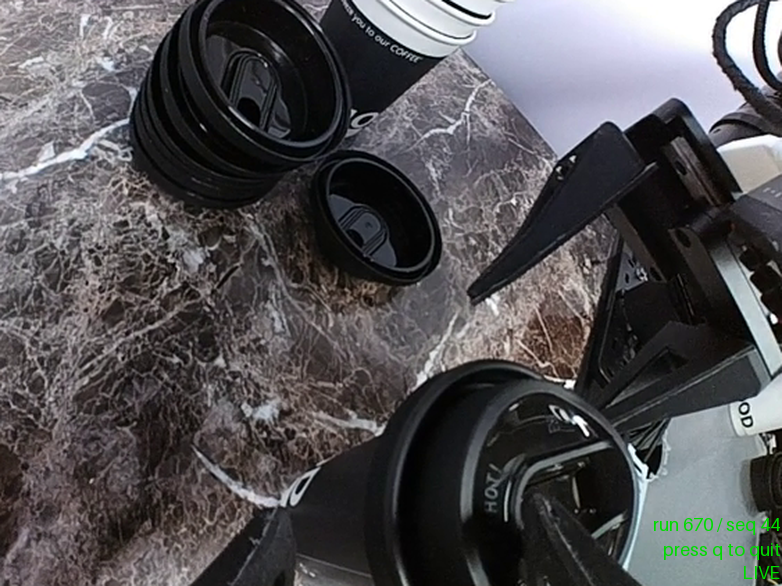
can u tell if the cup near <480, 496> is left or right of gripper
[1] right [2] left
1
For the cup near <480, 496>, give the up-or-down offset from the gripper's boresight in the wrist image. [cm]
0.3 centimetres up
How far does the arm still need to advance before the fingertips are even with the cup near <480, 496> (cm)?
0.6 centimetres
